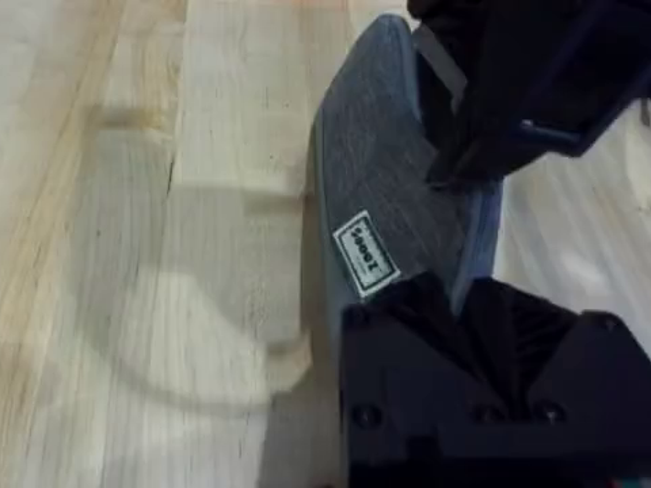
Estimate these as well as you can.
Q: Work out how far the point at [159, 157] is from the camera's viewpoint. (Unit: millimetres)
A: 308 mm
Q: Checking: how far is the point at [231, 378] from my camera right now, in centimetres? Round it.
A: 24 cm
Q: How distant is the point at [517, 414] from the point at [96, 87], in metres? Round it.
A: 0.32 m
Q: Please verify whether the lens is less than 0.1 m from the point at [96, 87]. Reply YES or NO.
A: NO
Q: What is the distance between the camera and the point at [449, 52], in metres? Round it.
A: 0.18 m
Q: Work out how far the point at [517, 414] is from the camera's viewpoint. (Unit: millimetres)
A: 133 mm
